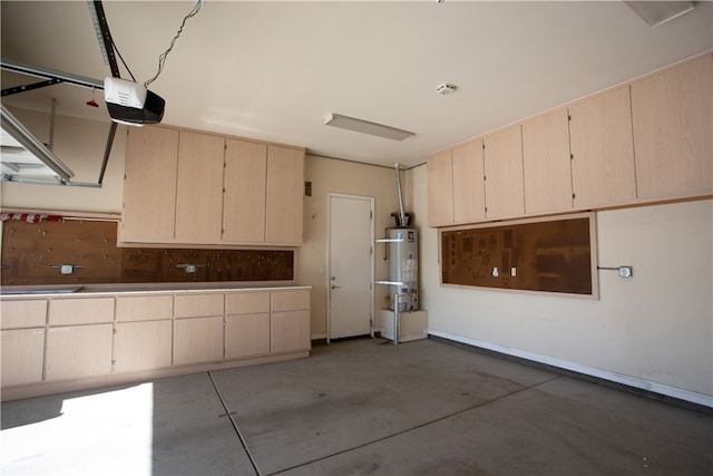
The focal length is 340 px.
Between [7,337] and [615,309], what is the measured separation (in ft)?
19.2

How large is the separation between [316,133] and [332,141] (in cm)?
35

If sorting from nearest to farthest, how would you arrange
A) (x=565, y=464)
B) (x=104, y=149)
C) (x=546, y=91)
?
(x=565, y=464)
(x=546, y=91)
(x=104, y=149)

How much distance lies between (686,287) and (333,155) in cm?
445

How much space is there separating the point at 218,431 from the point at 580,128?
14.2 ft

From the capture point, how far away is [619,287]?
3389 mm

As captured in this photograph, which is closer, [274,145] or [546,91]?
[546,91]

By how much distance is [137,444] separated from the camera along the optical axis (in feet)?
7.77

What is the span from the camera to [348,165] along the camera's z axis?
225 inches

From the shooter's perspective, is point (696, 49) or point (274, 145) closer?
point (696, 49)

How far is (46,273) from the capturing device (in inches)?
146

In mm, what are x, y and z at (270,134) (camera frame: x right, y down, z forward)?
(-1147, -1376, 4496)

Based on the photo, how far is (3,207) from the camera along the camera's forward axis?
3.59 m

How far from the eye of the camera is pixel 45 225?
374cm

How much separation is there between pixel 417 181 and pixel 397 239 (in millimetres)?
1186

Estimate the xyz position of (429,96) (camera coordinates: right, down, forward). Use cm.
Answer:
(74, -144, 345)

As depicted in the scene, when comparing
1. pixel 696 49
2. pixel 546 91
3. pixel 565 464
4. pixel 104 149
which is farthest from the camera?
pixel 104 149

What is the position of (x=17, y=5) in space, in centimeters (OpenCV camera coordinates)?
(-221, -152, 221)

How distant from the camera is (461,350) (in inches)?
191

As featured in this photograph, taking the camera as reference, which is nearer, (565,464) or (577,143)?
(565,464)

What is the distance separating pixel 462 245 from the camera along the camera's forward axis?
5066 mm

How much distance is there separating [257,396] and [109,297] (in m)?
1.87

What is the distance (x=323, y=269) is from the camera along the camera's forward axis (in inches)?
211
